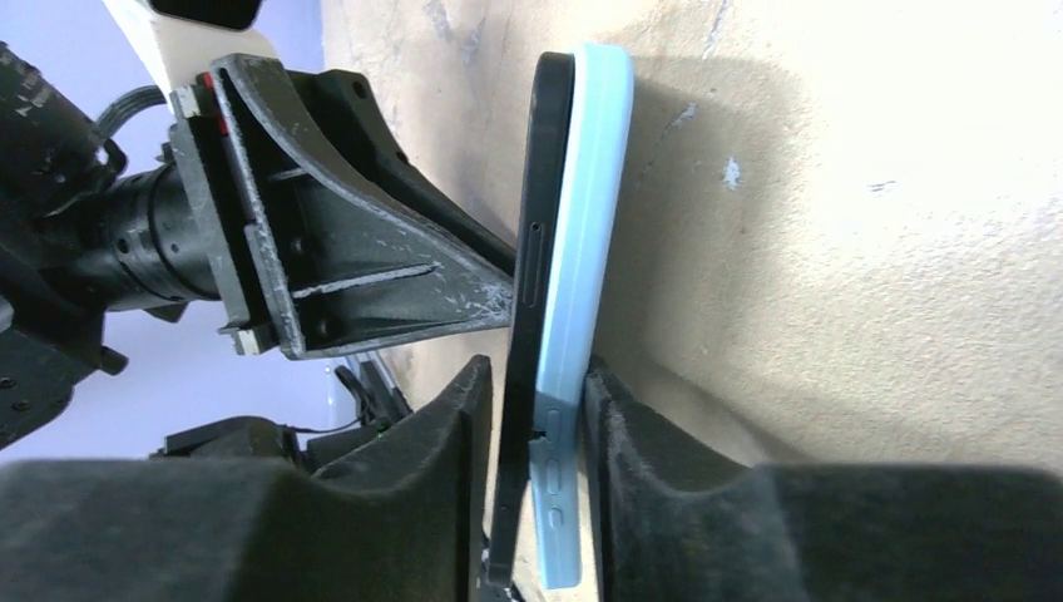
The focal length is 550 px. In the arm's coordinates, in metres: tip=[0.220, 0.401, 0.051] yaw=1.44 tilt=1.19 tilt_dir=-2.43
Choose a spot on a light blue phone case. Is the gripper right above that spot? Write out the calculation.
Light blue phone case: pixel (603, 93)
Going straight down, the gripper lands at: (641, 346)
Gap right in the picture ≈ 0.030 m (measured parallel to the ground, though from here the point appears left of the landing spot)
Gap up in the picture ≈ 0.066 m
Picture right, in the arm's axes = (cos(yaw), sin(yaw)) = (cos(1.44), sin(1.44)) = (0.130, 0.991)
Picture up, in the arm's axes = (-sin(yaw), cos(yaw)) = (-0.991, 0.130)
Move = gap right × picture right + gap up × picture up = 0.030 × (0.130, 0.991) + 0.066 × (-0.991, 0.130) = (-0.062, 0.038) m
Target = tip + move = (0.220, 0.401) + (-0.062, 0.038) = (0.158, 0.439) m
Length of the move = √((-0.062)² + 0.038²) = 0.073 m
Lined up (within 0.02 m)? 0.073 ≥ 0.02, so no
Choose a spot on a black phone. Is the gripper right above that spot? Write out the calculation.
Black phone: pixel (555, 69)
Going straight down, the gripper lands at: (641, 346)
Gap right in the picture ≈ 0.021 m (measured parallel to the ground, though from here the point appears left of the landing spot)
Gap up in the picture ≈ 0.071 m
Picture right, in the arm's axes = (cos(yaw), sin(yaw)) = (cos(1.44), sin(1.44)) = (0.130, 0.991)
Picture up, in the arm's axes = (-sin(yaw), cos(yaw)) = (-0.991, 0.130)
Move = gap right × picture right + gap up × picture up = 0.021 × (0.130, 0.991) + 0.071 × (-0.991, 0.130) = (-0.068, 0.030) m
Target = tip + move = (0.220, 0.401) + (-0.068, 0.030) = (0.152, 0.431) m
Length of the move = √((-0.068)² + 0.030²) = 0.074 m
Lined up (within 0.02 m)? 0.074 ≥ 0.02, so no
